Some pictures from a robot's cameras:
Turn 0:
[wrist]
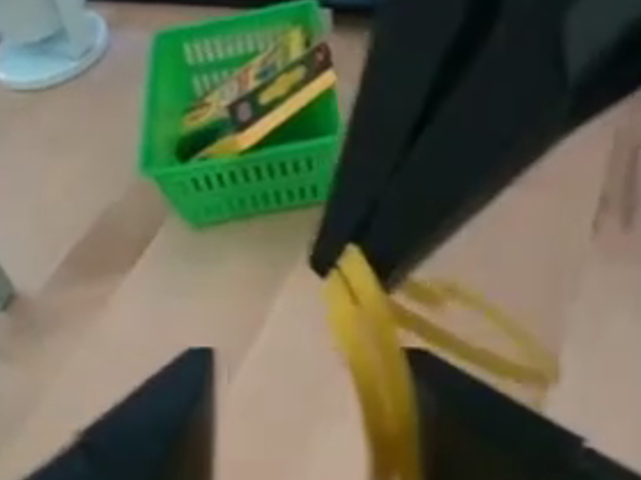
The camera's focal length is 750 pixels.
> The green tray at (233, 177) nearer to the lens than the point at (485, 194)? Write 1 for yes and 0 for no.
0
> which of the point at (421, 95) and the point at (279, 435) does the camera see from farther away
point at (279, 435)
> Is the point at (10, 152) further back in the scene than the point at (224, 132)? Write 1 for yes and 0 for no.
1
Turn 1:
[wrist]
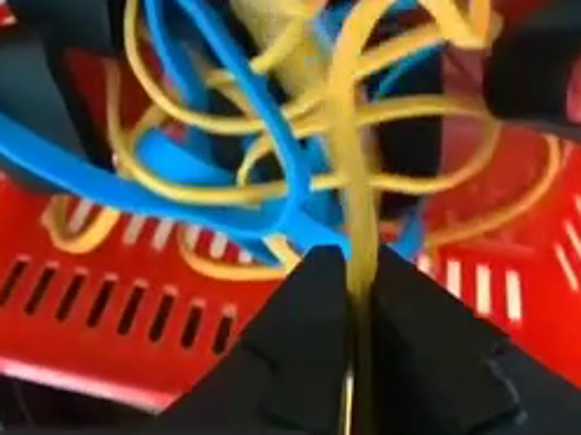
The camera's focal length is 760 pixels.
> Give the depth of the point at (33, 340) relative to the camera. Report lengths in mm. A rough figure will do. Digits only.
160
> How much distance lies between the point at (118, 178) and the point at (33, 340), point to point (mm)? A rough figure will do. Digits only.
40
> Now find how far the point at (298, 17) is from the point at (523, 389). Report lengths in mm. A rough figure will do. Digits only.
80
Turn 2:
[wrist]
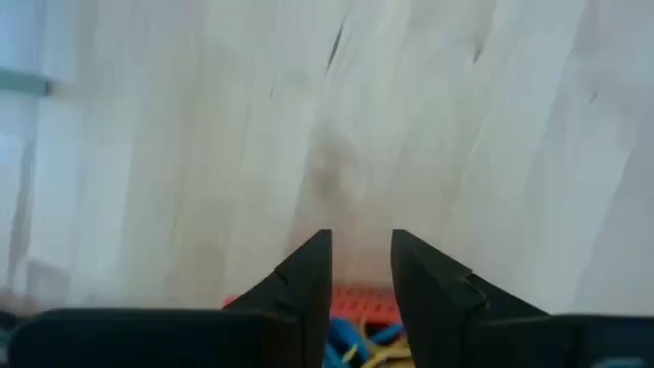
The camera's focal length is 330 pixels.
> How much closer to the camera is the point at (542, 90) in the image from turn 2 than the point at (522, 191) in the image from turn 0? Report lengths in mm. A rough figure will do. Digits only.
235
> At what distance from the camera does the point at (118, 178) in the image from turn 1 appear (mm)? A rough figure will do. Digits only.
149
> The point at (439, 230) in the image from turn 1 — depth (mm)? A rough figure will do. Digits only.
178
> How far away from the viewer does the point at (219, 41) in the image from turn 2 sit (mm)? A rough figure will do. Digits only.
233
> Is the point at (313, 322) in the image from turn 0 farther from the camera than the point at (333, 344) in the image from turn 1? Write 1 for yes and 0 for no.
1
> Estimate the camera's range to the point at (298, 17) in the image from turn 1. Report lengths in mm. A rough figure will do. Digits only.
128
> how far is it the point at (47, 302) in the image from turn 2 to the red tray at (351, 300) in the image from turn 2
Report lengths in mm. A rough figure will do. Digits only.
282
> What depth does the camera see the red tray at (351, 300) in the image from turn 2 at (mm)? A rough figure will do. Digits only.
225
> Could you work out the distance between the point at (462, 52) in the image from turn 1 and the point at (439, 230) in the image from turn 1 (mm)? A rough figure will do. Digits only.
44
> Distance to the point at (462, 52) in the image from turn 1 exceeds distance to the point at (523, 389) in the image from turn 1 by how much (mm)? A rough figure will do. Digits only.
86
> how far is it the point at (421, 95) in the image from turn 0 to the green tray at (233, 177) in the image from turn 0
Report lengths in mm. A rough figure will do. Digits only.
319
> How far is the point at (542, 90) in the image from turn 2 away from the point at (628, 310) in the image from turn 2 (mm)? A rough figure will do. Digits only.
144
